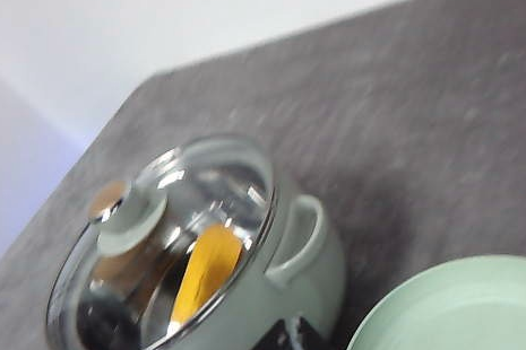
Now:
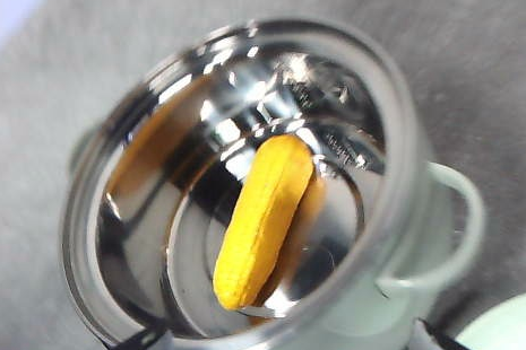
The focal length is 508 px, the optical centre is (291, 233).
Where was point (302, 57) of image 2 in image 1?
[217, 166]
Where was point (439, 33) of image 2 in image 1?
[330, 149]
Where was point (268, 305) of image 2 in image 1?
hidden
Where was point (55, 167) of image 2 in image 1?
hidden
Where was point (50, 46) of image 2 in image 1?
[56, 234]
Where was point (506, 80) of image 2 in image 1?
[376, 165]
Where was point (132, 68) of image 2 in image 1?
hidden
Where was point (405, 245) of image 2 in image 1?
[282, 248]
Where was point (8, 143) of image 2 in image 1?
[21, 310]
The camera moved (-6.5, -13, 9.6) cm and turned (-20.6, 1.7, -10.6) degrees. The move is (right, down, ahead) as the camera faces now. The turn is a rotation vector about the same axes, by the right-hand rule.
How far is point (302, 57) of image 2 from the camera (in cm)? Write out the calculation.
In image 1: (217, 166)
Lens distortion: small
With the camera's turn undone = (217, 166) rotated by (20.6, -1.7, 10.6) degrees = (225, -55)
Shift in y = -55 - 57 = -112 px
Pixels from centre = -55 - 233 = -288 px
Depth = (focal length * move down - pixels from centre * move ahead) / shift = (508 * (-13) - (-288) * 9.6) / (-112) = (-6604 - (-2764.8)) / (-112) = -3839.2 / (-112) = 34.3 cm
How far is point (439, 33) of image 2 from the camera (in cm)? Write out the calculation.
In image 1: (330, 149)
Lens distortion: small
With the camera's turn undone = (330, 149) rotated by (20.6, -1.7, 10.6) degrees = (354, -49)
Shift in x = 354 - 439 = -85 px
Pixels from centre = 354 - 291 = 63 px
Depth = (focal length * move right - pixels from centre * move ahead) / shift = (508 * (-6.5) - 63 * 9.6) / (-85) = (-3302 - 604.8) / (-85) = -3906.8 / (-85) = 46.0 cm
